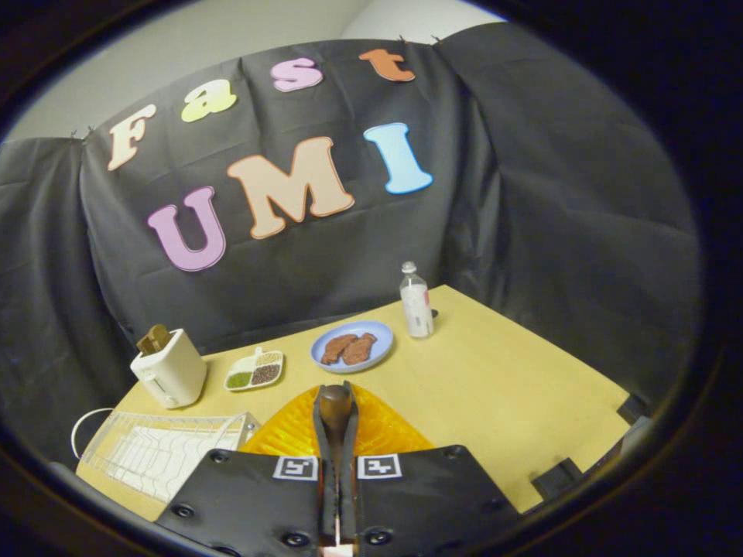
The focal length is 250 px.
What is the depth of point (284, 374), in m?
0.570
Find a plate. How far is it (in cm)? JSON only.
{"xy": [357, 327], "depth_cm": 66.1}
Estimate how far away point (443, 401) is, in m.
0.364
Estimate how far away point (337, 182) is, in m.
0.778
